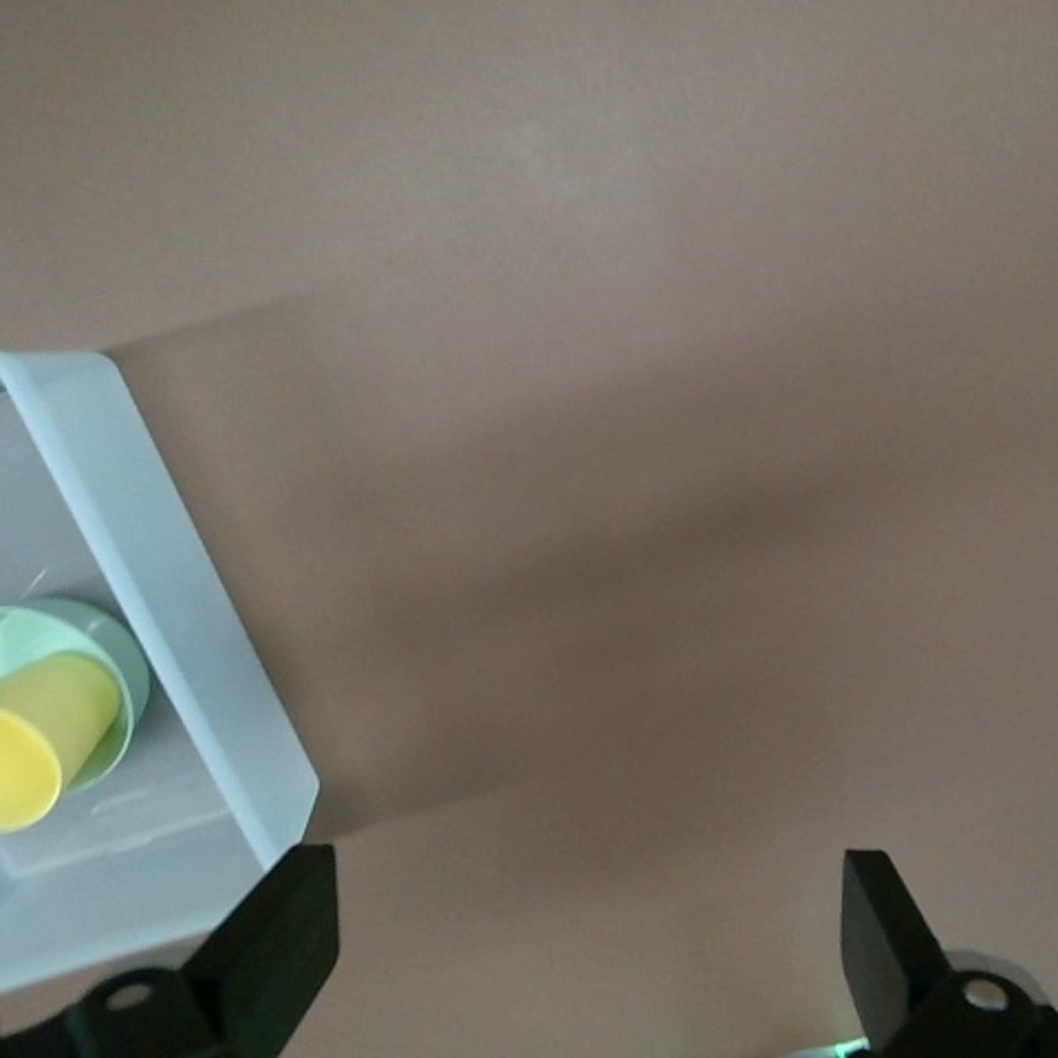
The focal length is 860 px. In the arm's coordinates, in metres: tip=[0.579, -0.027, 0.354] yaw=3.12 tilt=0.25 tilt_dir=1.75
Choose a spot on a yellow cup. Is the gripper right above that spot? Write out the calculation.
Yellow cup: pixel (16, 737)
Going straight down, the gripper lands at: (598, 442)
Offset right in the picture ≈ -0.300 m
Offset up in the picture ≈ -0.118 m
Picture right, in the arm's axes = (cos(yaw), sin(yaw)) = (cos(3.12), sin(3.12)) = (-1.000, 0.022)
Picture up, in the arm's axes = (-sin(yaw), cos(yaw)) = (-0.022, -1.000)
Move = offset right × picture right + offset up × picture up = -0.300 × (-1.000, 0.022) + (-0.118) × (-0.022, -1.000) = (0.303, 0.111) m
New position = tip + move = (0.579, -0.027) + (0.303, 0.111) = (0.882, 0.084) m
Length of the move = √(0.303² + 0.111²) = 0.323 m
Lined up (within 0.02 m)? 0.323 ≥ 0.02, so no
